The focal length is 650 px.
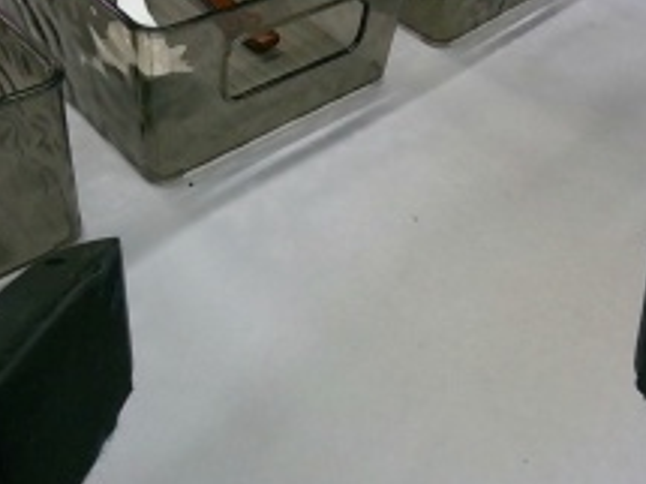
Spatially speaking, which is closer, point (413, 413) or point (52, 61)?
point (52, 61)

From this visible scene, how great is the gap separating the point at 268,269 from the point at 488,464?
0.11m

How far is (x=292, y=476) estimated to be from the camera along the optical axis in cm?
20.7

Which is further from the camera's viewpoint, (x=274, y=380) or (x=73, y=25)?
(x=73, y=25)

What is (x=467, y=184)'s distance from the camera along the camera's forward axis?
0.31 m

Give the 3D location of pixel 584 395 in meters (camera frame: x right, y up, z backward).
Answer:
(0.098, -0.057, -0.243)

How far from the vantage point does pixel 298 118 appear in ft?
1.06

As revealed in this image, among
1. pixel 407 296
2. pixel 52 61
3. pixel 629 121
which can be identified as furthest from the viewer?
pixel 629 121

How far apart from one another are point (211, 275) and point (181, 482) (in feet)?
0.26

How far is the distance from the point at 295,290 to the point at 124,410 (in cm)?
7.7

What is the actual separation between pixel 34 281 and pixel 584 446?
8.05 inches

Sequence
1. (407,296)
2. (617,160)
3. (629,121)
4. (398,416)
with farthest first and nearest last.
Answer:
(629,121), (617,160), (407,296), (398,416)

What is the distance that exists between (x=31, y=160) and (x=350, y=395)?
0.435ft

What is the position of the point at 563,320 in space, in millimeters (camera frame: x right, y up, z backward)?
(98, -32, -264)

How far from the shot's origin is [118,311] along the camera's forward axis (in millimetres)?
94

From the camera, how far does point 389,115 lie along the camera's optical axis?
33.6cm

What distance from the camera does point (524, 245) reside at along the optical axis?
290mm

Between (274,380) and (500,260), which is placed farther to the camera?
(500,260)

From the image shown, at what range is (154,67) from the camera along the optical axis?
236 millimetres

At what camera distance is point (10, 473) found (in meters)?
0.07

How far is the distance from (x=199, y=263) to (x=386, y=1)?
0.505ft

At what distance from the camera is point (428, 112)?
0.34 meters

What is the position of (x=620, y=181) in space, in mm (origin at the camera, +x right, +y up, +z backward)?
(152, 31, -328)
